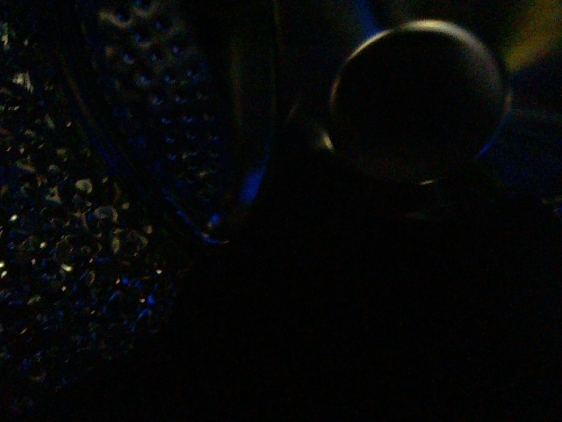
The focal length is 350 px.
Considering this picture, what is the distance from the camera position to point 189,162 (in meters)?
0.305

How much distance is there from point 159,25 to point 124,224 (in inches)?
6.40

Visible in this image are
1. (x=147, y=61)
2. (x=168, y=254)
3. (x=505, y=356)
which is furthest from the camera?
(x=168, y=254)

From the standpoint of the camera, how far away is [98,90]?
0.277 metres

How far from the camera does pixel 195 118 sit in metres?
0.280

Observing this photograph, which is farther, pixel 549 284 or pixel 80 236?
pixel 80 236

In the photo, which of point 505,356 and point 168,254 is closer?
point 505,356

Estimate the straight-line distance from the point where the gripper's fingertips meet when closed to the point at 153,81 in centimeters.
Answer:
23.6

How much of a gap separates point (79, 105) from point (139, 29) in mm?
79

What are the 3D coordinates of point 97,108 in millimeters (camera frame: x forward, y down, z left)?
(282, -87, 149)

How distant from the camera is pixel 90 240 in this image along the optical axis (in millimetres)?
289

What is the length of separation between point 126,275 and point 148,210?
0.061 m

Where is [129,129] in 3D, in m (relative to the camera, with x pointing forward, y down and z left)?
(0.294, -0.073, 0.128)

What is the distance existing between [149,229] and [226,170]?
0.095 metres

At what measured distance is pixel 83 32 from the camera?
25.6 cm

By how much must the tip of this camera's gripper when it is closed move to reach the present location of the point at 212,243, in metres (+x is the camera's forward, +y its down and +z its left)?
(0.244, 0.008, 0.078)

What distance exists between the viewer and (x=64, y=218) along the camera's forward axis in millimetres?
279

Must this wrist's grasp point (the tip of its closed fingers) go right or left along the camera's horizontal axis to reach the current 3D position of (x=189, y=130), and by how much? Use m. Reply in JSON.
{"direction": "left", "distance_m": 0.086}

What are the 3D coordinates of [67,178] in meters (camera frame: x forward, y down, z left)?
(0.278, -0.030, 0.171)

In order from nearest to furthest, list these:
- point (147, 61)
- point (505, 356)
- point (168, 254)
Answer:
1. point (505, 356)
2. point (147, 61)
3. point (168, 254)

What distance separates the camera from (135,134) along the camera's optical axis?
11.65 inches

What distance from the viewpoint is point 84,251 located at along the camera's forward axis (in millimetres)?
286

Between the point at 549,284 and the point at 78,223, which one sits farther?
the point at 78,223

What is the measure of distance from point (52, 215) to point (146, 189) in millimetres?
76

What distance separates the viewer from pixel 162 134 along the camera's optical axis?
0.296 meters

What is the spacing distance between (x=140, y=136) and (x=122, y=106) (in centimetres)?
2.7
